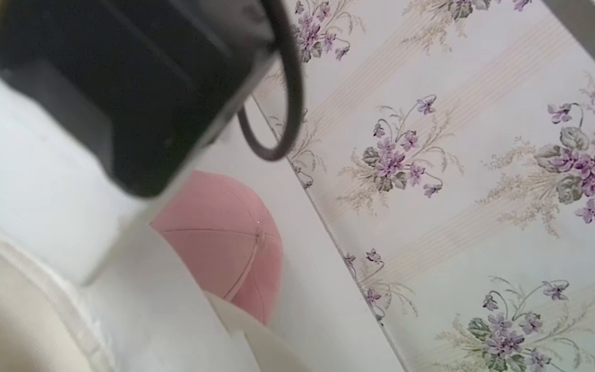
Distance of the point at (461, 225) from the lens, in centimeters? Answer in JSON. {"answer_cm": 55.2}
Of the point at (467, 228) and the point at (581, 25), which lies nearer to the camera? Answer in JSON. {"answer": "point at (581, 25)"}
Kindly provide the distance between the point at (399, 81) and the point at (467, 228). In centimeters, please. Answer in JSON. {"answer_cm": 18.7}
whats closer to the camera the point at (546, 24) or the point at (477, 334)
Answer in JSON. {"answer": "point at (546, 24)"}
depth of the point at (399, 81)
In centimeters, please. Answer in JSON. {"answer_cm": 57.4}
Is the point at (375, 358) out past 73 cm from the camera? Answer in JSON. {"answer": false}
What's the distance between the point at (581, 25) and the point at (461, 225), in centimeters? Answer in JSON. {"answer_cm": 22.4}
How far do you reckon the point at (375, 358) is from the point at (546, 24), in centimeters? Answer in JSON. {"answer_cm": 39.0}
